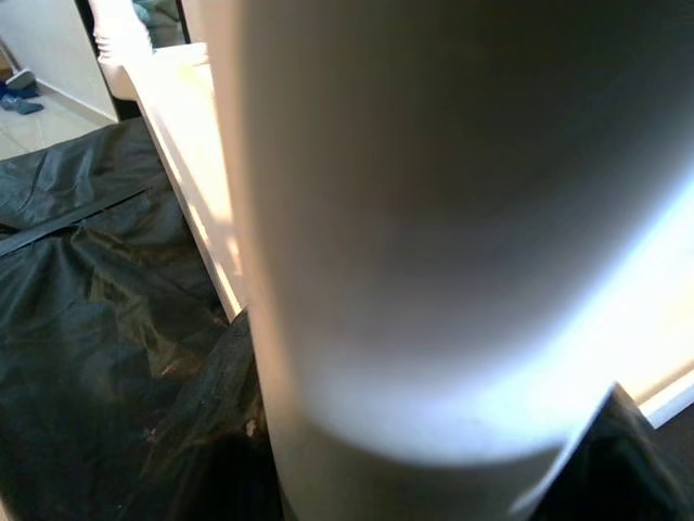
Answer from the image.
From this vantage point, how far off is pixel column 286, row 422? -> 6.2 cm or so.
Pixel column 491, row 404 — depth? -> Close to 6.1 cm.
How much is the distance from pixel column 374, row 189 to pixel column 412, row 393? -> About 2.9 cm, straight-line.
Now find how far pixel column 286, row 422 is from pixel column 316, row 287. -> 2.1 cm or so.
So how far away from us is pixel column 465, row 389 in this picture? -> It's 6.0 cm away.
camera to pixel column 316, row 287 distance pls -> It's about 5.7 cm away.
Calculate the distance from pixel column 465, row 389 to pixel column 434, row 417. -> ~0.6 cm
